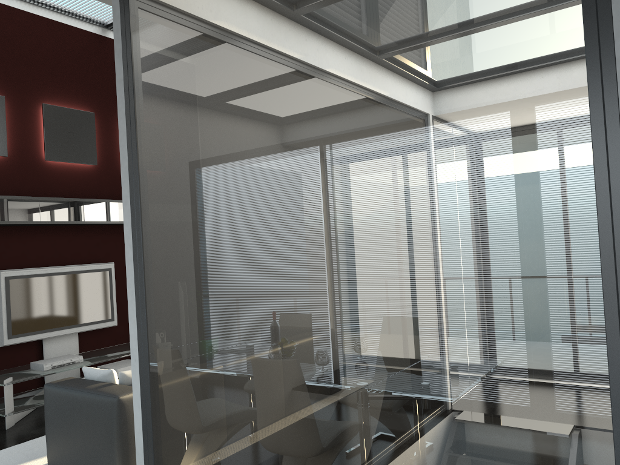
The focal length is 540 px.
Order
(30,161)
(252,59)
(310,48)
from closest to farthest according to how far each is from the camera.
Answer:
(310,48), (252,59), (30,161)

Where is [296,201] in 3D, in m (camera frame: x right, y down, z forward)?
(-0.04, -0.10, 1.72)

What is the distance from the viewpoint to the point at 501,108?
4.43ft

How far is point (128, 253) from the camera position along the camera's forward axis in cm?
221

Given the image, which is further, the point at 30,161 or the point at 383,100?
the point at 30,161

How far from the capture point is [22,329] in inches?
229

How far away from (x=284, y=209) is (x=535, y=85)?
0.82m

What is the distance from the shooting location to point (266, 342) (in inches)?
71.0

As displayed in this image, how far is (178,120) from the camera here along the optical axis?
2032 mm

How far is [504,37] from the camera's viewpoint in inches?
52.9

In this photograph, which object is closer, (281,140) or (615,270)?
(615,270)

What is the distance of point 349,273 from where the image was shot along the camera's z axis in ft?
5.30

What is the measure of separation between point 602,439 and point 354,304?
70 cm

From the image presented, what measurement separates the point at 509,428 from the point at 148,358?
1.40m

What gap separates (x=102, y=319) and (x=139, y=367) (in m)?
4.86

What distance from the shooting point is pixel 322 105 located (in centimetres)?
166

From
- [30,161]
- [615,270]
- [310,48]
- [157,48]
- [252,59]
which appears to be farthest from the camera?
[30,161]

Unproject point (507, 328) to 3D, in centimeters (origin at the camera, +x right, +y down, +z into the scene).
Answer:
(50, 24, 135)

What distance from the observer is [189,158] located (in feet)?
6.57

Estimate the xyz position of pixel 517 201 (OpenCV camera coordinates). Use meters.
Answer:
(0.51, -0.08, 1.33)

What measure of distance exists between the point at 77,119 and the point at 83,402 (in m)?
4.17

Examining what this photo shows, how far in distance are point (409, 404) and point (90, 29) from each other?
7020mm
